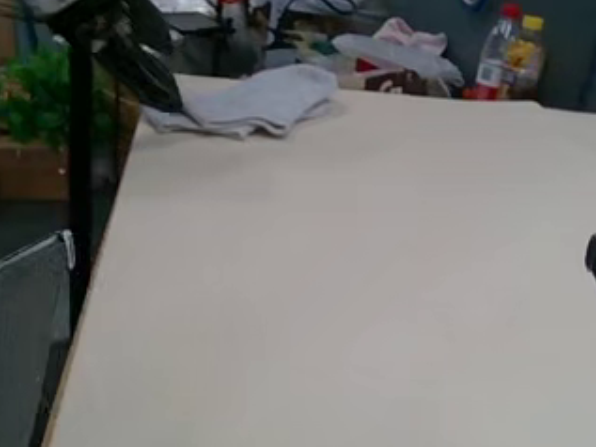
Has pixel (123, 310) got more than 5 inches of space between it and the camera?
Yes
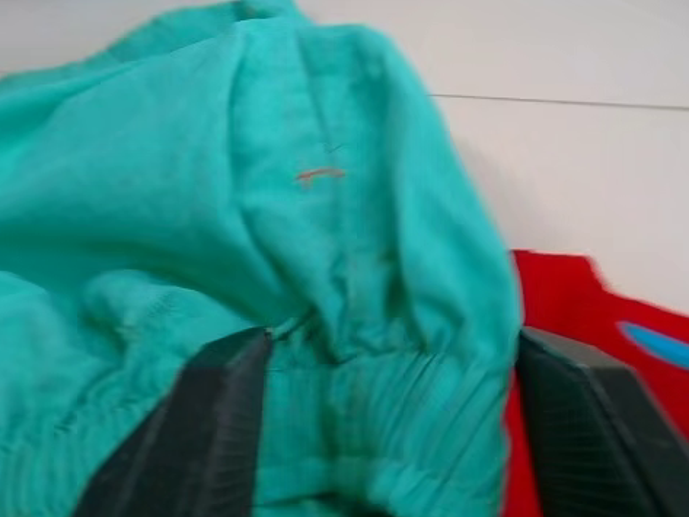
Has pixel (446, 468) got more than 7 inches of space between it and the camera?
No
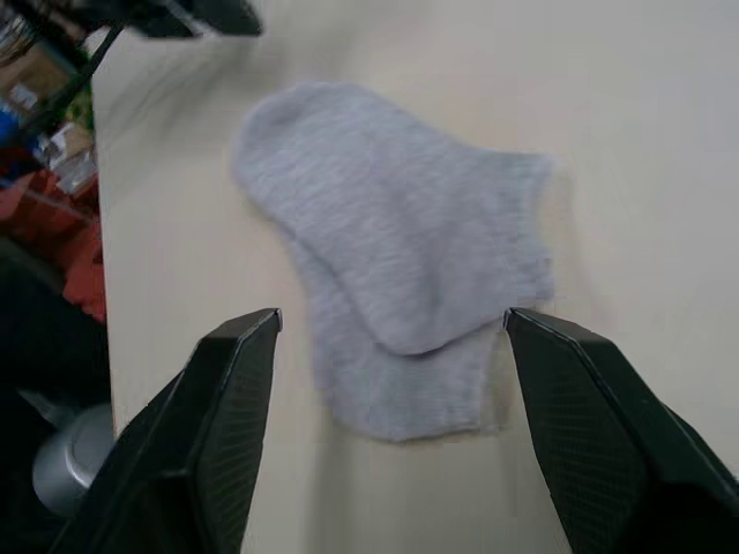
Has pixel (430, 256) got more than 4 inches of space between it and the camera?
Yes
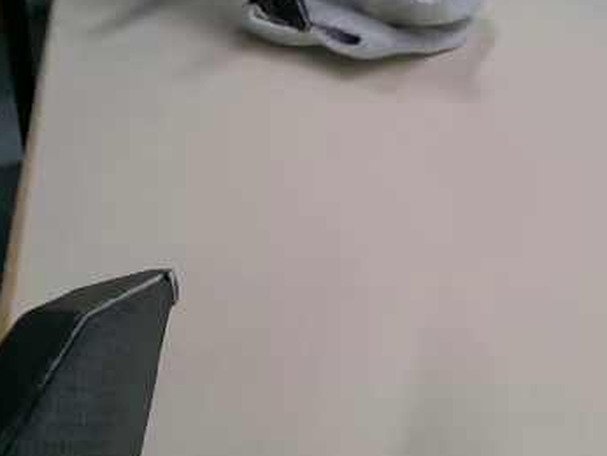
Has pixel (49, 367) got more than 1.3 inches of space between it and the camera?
Yes
